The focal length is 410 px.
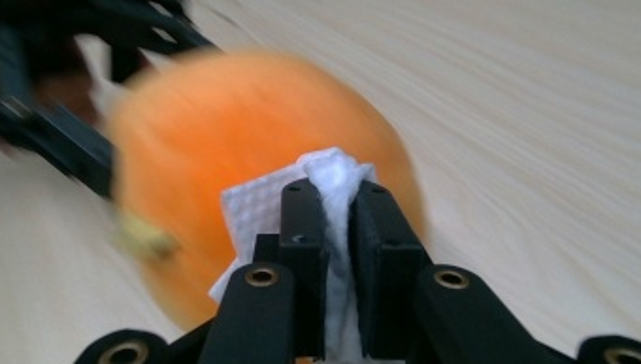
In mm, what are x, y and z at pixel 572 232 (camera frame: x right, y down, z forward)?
(126, 26, 214)

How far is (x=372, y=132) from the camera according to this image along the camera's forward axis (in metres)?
0.14

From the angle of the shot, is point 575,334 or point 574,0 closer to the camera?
point 575,334

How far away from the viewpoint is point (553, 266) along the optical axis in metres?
0.20

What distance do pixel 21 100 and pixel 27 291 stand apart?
0.12 m

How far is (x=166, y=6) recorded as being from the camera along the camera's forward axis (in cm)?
20.6

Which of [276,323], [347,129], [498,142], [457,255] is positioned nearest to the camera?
[276,323]

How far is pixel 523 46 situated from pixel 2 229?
1.268 feet

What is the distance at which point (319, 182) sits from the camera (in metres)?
0.10

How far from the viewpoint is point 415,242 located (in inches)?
2.94

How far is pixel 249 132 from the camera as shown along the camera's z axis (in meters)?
0.11

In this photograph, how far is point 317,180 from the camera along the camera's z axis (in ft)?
0.32

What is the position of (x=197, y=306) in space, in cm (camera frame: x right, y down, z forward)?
(-3.4, 3.5, 11.1)

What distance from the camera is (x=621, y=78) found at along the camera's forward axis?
0.29m

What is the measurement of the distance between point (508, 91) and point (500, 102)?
0.01 m

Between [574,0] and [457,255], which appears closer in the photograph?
[457,255]

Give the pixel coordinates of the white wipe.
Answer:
[336, 200]

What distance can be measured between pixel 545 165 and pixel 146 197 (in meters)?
0.22
